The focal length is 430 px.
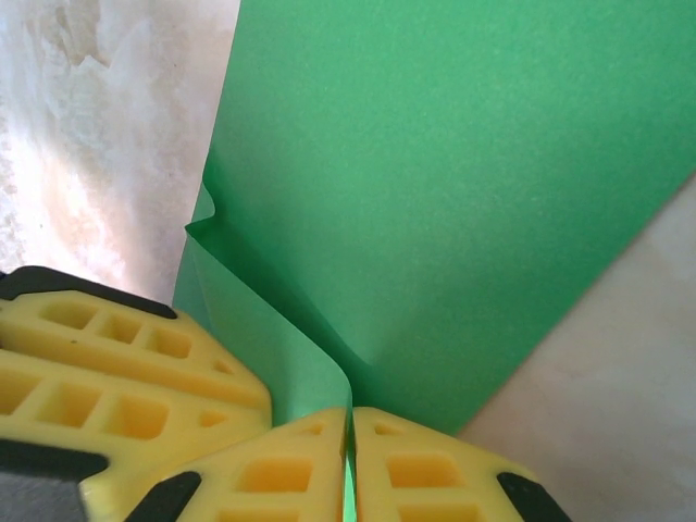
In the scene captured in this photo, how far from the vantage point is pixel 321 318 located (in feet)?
0.33

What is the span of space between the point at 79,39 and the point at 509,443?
18.7 centimetres

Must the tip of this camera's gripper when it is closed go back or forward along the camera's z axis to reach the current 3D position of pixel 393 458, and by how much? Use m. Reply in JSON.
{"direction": "back", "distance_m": 0.024}

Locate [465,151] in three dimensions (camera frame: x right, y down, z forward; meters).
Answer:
(0.020, -0.019, 0.071)

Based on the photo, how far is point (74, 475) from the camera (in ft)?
0.21

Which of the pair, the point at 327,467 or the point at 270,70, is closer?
the point at 327,467

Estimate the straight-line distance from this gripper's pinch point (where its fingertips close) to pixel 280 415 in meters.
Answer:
0.02

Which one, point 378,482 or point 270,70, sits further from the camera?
point 270,70

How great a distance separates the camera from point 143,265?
0.528ft

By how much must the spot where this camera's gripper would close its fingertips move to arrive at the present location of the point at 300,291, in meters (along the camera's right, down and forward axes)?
(-0.012, -0.029, 0.010)

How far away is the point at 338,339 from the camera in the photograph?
0.10 m

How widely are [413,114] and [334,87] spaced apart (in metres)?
0.02

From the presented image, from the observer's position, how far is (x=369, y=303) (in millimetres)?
91

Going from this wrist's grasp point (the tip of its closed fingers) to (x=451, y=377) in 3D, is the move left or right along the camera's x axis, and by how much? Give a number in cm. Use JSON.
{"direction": "right", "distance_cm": 1.9}

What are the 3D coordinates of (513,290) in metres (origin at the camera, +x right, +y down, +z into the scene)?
(0.027, 0.004, 0.071)

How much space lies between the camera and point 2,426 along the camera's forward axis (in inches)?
2.62

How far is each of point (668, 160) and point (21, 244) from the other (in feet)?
1.07

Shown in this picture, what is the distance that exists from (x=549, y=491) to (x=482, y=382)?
2.1 centimetres

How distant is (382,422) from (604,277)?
0.151ft

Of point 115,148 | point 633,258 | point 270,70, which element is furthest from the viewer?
point 115,148

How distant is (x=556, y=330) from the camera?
0.222 feet

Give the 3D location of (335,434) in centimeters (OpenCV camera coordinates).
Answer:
(-0.2, 3.0, 7.6)

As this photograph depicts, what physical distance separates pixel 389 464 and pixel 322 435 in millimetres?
13

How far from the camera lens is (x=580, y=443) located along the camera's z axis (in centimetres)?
6.9

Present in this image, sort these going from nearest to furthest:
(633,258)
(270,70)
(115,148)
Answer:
(633,258), (270,70), (115,148)

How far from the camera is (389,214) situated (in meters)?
0.08

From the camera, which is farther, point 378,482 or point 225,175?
point 225,175
